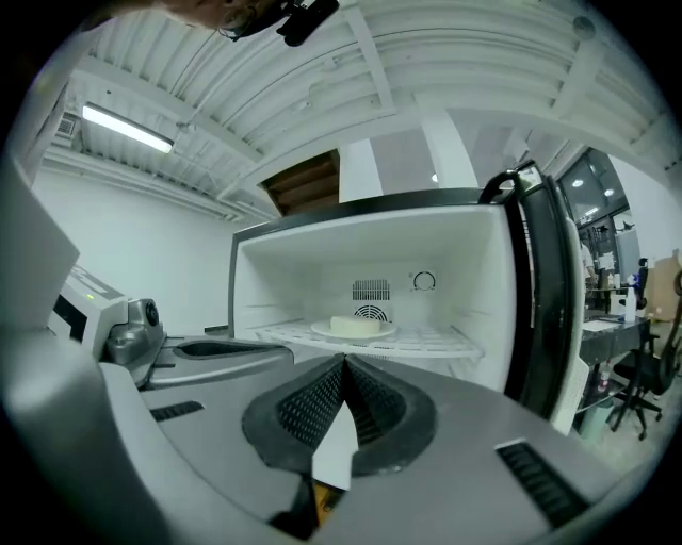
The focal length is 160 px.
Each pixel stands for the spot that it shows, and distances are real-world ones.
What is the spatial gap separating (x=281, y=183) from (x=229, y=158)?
1.152 meters

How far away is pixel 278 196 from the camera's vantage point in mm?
3185

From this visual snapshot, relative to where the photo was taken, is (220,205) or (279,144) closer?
(279,144)

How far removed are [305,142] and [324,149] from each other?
1.014 ft

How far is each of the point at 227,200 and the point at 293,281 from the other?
401.7cm

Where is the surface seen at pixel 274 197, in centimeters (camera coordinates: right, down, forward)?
(-152.4, -172.6, 318.4)

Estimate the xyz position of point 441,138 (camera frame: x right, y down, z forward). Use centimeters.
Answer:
(98.6, -137.5, 117.1)

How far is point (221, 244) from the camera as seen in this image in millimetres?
3727

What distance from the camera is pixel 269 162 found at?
2.218 m

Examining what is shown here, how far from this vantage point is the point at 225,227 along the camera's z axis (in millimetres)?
3807

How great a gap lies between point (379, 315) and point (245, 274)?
36.9cm

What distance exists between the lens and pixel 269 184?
2.936 metres

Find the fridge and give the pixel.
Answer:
(469, 246)

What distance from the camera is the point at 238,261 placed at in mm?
342

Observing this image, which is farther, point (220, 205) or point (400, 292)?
point (220, 205)

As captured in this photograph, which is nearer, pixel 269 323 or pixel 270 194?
pixel 269 323

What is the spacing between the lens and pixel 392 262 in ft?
1.442

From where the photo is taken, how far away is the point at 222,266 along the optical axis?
3.789 m
